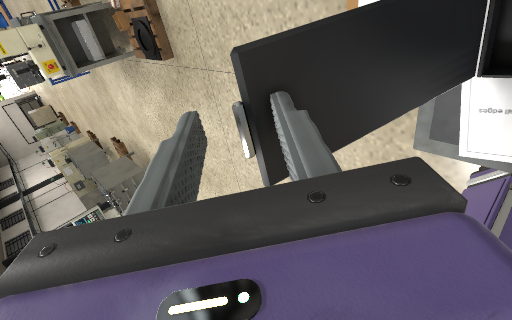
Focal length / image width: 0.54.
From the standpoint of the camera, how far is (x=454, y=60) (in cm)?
26.2

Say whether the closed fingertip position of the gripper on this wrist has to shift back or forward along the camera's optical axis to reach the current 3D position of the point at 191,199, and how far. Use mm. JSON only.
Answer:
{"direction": "back", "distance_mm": 54}

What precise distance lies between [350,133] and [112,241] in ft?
0.645

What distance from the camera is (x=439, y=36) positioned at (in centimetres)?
23.9

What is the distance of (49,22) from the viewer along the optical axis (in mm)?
2561

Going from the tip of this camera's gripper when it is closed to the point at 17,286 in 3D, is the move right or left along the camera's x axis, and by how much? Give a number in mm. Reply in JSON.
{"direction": "left", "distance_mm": 43}

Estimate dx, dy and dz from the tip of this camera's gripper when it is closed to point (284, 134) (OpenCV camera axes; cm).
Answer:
(2.5, 1.5, -5.8)

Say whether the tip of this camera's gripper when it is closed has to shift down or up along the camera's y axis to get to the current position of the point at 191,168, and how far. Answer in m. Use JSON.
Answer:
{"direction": "down", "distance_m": 0.031}

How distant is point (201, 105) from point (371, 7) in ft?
8.834

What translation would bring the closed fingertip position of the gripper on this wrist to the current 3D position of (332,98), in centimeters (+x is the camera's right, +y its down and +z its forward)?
(6.8, -1.8, 2.1)

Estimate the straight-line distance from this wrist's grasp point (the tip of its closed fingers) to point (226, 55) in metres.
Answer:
2.077

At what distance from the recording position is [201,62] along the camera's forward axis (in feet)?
7.859

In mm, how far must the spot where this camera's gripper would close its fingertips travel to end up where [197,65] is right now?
2470

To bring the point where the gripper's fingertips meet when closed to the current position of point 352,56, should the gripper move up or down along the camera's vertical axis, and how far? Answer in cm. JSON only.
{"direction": "up", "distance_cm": 4.7}

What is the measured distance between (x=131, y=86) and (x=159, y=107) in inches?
29.17

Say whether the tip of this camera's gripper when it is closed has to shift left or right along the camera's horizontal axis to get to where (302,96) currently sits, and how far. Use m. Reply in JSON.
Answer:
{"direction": "right", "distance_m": 0.043}

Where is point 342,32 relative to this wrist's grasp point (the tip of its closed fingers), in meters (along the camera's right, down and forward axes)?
(0.070, -0.059, 0.004)

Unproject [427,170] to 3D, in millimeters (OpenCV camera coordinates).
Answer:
(42, 3, 69)

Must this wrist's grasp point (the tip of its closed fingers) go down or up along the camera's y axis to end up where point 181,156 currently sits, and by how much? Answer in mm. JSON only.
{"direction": "down", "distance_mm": 25}

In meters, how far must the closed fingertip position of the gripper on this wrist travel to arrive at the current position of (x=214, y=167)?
3.164
